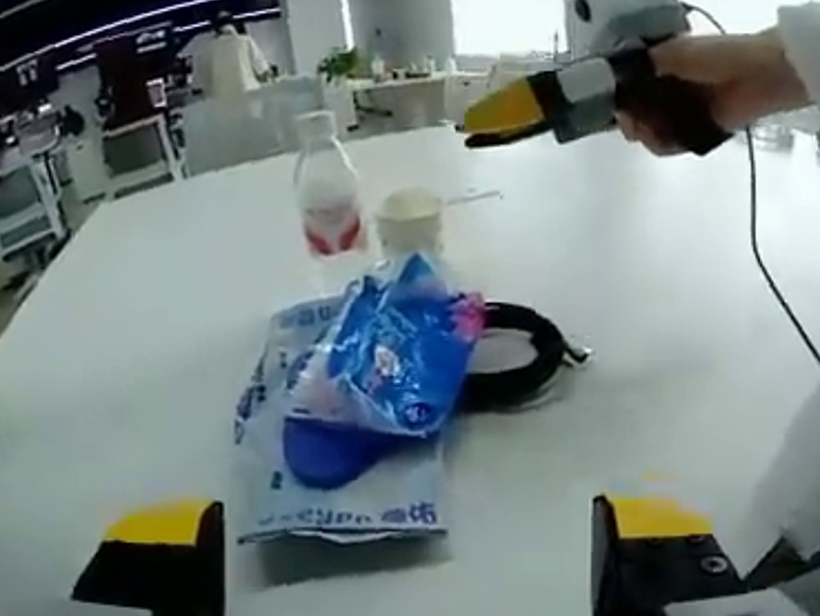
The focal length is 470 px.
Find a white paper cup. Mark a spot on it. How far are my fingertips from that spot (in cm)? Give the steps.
Where the fingertips would meet: at (399, 478), depth ≈ 12.4 cm
White paper cup: at (410, 214), depth ≈ 41.3 cm
Ahead = object depth - fingertip depth = 41.3 - 12.4 = 28.9 cm
Right of the fingertips ≈ 0.4 cm
Down from the fingertips ≈ -12.4 cm
Total distance = √(ahead² + right² + down²) = √(28.9² + 0.4² + (-12.4)²) = 31.5 cm
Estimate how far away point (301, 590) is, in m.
0.194
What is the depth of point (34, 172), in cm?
201.8
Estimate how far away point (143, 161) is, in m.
2.282
